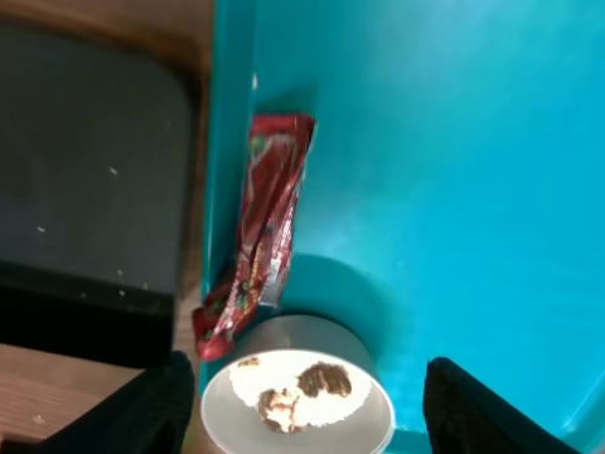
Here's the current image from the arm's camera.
the surface at column 231, row 294 range from camera - 21.3 cm
estimated depth of the surface at column 83, row 91 - 21.4 cm
viewer distance to the surface at column 180, row 312 - 28.0 cm
spatial distance the surface at column 83, row 91 to the surface at column 501, row 343 - 30.0 cm
point-to-point distance the surface at column 180, row 312–the surface at column 235, row 75 - 16.3 cm
range the surface at column 456, row 390 to the surface at column 231, row 294 - 15.2 cm
lens-to-surface at column 501, row 343 distance - 27.8 cm
